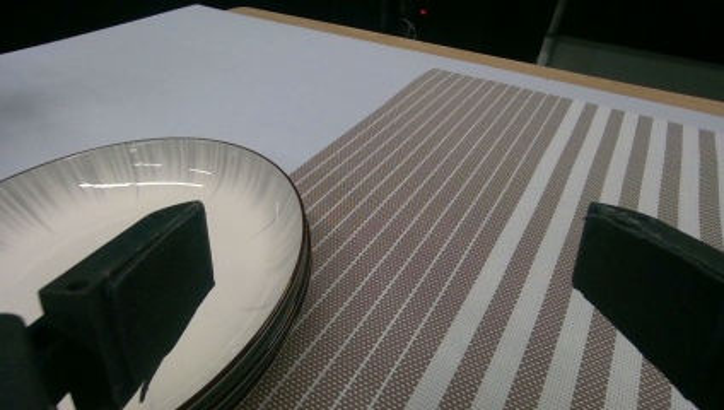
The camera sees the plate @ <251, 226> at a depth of 21.0 centimeters.
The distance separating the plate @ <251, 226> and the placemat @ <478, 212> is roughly 14.2 centimeters.
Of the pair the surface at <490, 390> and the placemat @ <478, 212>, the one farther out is the placemat @ <478, 212>.
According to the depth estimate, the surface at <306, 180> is 27.0 centimeters from the camera.
